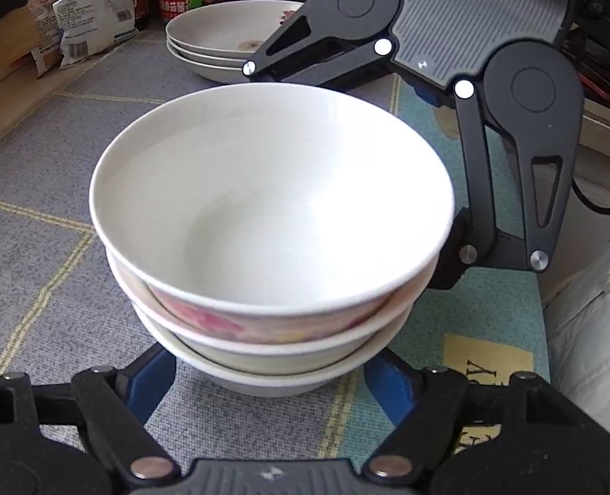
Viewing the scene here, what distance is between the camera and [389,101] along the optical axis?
0.346m

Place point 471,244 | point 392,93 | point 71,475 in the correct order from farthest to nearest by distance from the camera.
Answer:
point 392,93 → point 471,244 → point 71,475

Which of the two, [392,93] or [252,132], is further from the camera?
[392,93]

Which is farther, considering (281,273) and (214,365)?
(281,273)

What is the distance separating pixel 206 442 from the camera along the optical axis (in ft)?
0.474

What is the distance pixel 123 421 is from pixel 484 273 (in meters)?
0.205

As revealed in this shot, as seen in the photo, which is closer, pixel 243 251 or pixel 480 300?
pixel 243 251

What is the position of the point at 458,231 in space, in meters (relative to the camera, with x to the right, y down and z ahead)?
(0.058, -0.006, 0.146)

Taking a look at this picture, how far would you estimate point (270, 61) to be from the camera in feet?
0.583

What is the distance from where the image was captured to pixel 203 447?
143 mm

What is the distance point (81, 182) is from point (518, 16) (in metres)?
0.263

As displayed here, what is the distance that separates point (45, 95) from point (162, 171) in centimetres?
30.7

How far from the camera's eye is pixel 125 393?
93 millimetres

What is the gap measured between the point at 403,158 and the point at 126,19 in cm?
42.6

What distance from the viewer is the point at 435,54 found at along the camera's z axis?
0.469 feet

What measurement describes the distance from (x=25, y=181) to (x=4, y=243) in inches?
2.42

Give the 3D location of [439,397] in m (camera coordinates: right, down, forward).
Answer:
(0.032, 0.035, 0.088)

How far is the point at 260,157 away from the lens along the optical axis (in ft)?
0.520

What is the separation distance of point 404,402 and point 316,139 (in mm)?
101

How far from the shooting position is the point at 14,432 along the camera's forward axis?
56 mm

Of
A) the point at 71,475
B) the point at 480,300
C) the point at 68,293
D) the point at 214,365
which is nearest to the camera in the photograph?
the point at 71,475

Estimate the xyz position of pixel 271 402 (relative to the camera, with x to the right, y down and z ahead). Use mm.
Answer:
(-13, 65, 162)

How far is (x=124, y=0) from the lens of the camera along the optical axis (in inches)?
14.94
